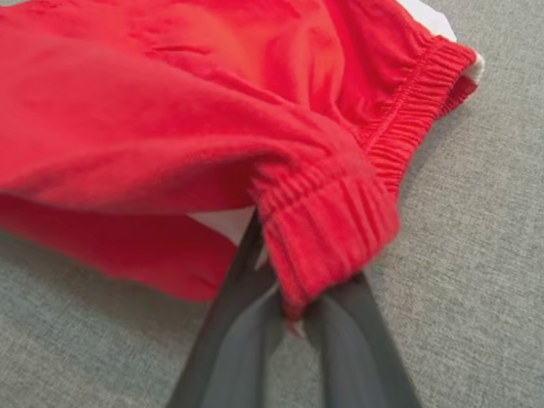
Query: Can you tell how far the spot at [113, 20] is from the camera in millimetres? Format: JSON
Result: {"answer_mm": 241}
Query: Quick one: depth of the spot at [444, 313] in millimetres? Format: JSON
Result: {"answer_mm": 163}
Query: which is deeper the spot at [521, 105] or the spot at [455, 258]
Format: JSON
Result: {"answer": "spot at [521, 105]"}
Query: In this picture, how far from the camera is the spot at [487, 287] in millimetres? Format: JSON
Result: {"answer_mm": 168}
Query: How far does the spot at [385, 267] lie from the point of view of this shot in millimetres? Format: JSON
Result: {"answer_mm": 173}
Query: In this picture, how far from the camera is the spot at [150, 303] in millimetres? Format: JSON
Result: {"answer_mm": 170}
